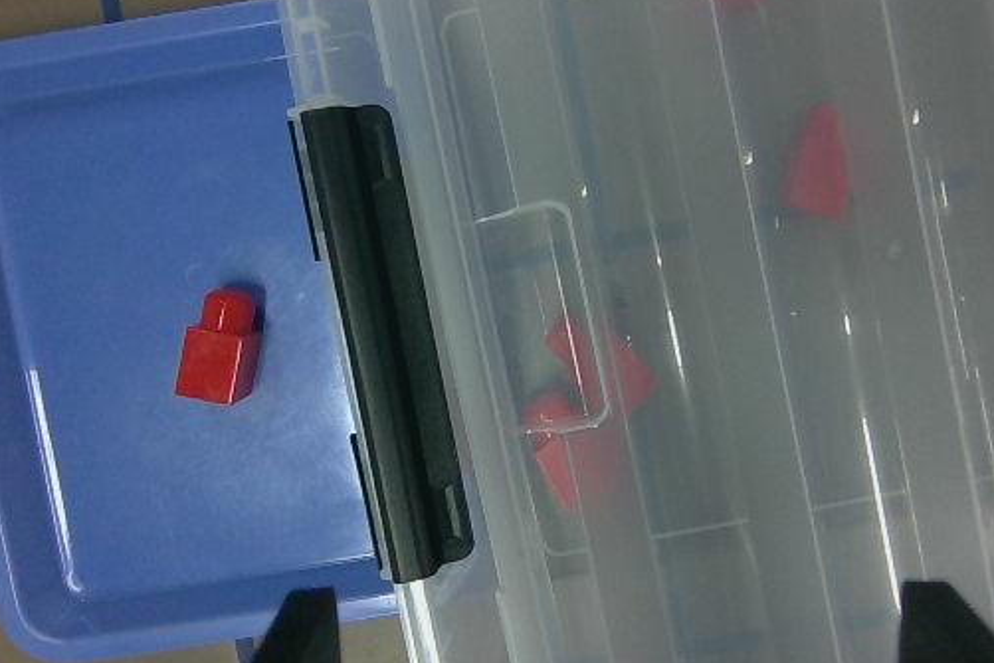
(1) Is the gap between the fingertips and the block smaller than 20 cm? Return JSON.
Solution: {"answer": false}
